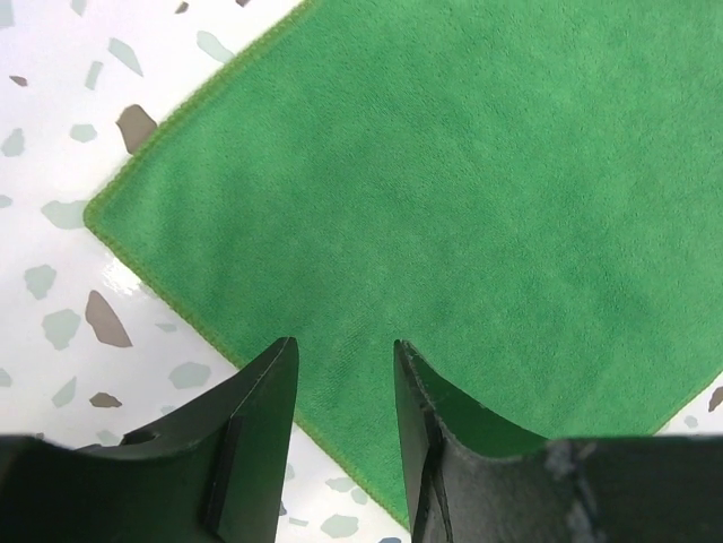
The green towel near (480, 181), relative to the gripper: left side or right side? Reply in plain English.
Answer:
Relative to my fingers, the green towel is on my right.
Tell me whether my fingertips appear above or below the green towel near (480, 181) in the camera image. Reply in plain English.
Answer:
The fingertips appear below the green towel near (480, 181) in the camera image.
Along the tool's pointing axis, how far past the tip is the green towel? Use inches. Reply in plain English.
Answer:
For the fingertips to be even with the green towel, the arm must advance 3.4 inches.
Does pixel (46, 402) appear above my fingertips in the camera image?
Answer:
No.
